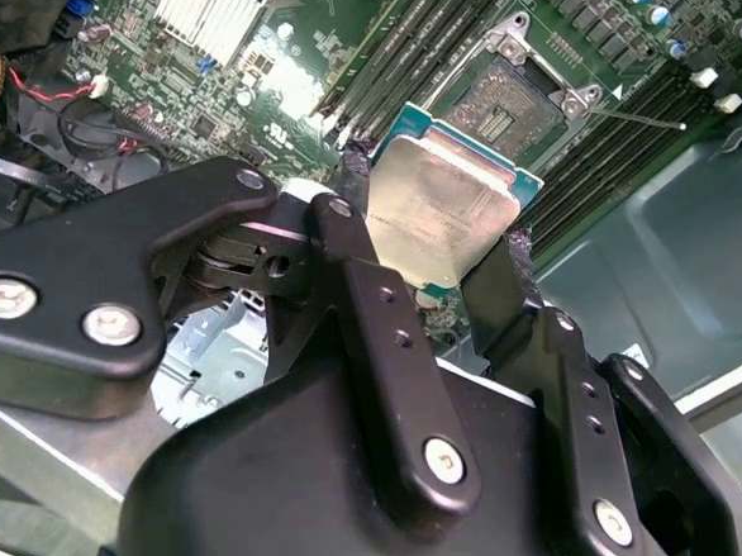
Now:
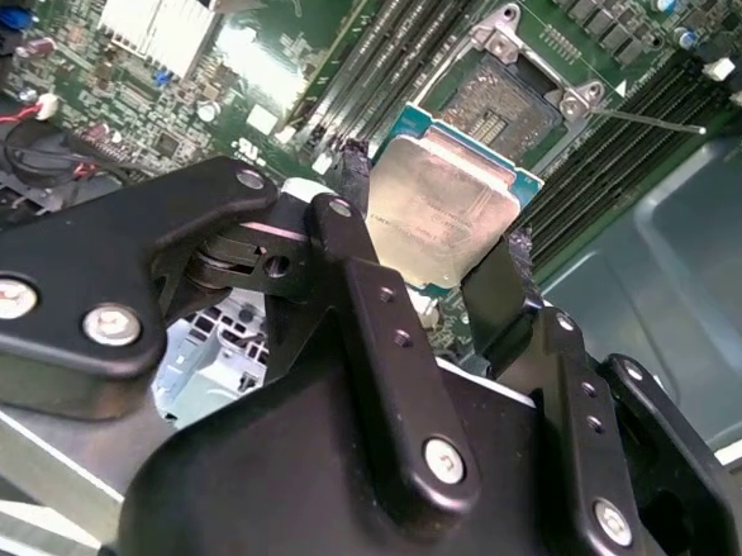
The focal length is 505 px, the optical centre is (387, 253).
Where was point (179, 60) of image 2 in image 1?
[222, 49]
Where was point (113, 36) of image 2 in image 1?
[166, 25]
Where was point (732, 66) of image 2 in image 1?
[715, 75]
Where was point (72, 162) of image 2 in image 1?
[118, 137]
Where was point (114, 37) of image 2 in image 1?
[167, 26]
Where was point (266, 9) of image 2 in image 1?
[304, 7]
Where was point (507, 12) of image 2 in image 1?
[517, 19]
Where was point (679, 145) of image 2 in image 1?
[668, 145]
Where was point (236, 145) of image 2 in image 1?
[267, 129]
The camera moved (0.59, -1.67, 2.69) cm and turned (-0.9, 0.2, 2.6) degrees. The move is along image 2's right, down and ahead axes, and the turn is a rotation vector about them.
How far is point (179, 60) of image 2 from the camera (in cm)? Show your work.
In image 1: (222, 49)
Lens distortion: small
Without the rotation = (222, 49) rotated by (0.9, -0.2, -2.6) degrees = (210, 47)
Parallax in x = 210 − 179 = 31 px
Pixels from centre = 210 − 387 = -177 px
Depth = (focal length × move right − pixels from centre × move ahead) / parallax = (505 × 0.59 − (-177) × 2.69) / 31 = (297.95 − (-476.13)) / 31 = 774.08 / 31 = 25.0 cm
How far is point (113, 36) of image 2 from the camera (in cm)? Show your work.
In image 1: (166, 25)
Lens distortion: small
Without the rotation = (166, 25) rotated by (0.9, -0.2, -2.6) degrees = (152, 25)
Parallax in x = 152 − 113 = 39 px
Pixels from centre = 152 − 387 = -235 px
Depth = (focal length × move right − pixels from centre × move ahead) / parallax = (505 × 0.59 − (-235) × 2.69) / 39 = (297.95 − (-632.15)) / 39 = 930.1 / 39 = 23.8 cm
